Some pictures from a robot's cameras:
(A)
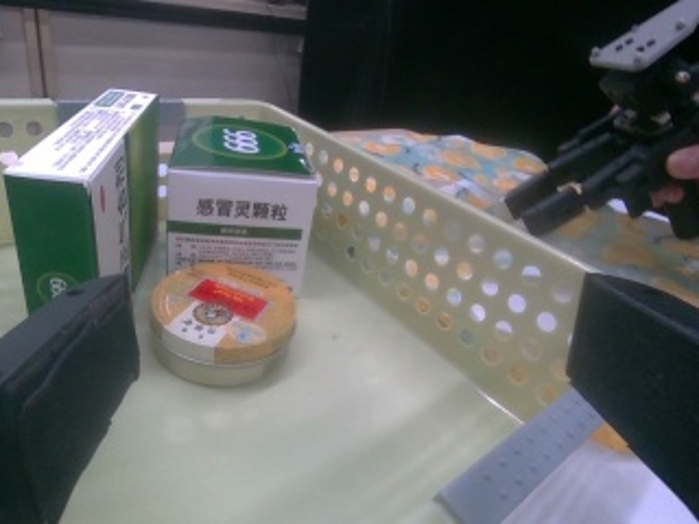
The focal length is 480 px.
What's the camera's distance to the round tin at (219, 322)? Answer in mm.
215 mm
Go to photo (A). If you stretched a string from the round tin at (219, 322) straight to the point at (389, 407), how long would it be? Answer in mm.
89 mm
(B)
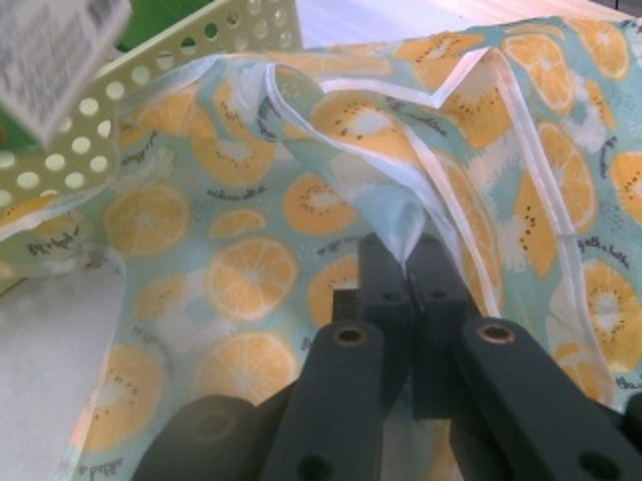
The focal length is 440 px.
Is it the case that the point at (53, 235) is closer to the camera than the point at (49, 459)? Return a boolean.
false
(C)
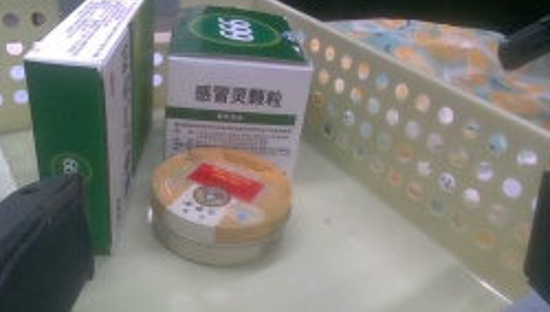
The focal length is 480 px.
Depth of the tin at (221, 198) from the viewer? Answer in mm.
232 mm
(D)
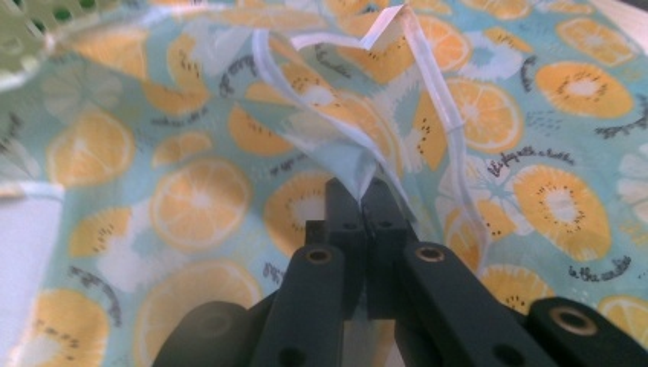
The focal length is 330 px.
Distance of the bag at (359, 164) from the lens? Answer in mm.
115 mm
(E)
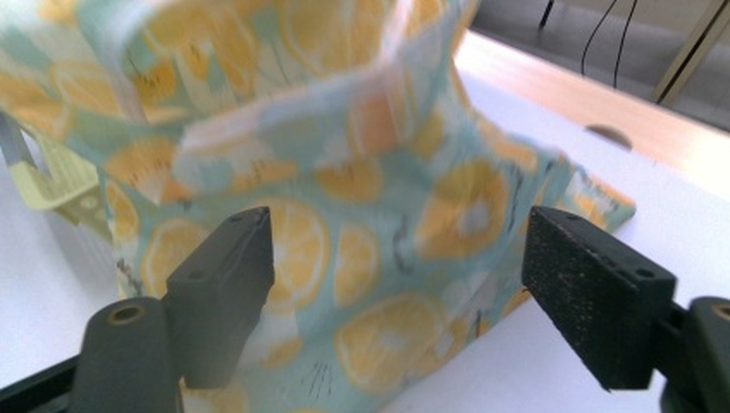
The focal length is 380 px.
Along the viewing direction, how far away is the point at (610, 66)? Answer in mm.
1431 mm
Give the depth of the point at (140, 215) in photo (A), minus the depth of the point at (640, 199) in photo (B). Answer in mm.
38 mm
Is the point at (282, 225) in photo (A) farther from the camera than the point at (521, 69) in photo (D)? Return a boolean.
true
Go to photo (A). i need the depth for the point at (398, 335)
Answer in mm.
275 mm
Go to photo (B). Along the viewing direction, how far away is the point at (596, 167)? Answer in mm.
219 mm
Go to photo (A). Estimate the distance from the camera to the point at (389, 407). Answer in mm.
226 mm
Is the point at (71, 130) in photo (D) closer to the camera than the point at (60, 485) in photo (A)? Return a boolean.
false
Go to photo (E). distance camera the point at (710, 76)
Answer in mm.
1333 mm
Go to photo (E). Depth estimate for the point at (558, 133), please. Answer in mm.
338 mm
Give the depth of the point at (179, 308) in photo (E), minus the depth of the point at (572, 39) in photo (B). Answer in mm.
-170 mm
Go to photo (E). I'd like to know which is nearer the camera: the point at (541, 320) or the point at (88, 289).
the point at (541, 320)
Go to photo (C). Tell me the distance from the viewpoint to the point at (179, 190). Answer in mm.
233 mm
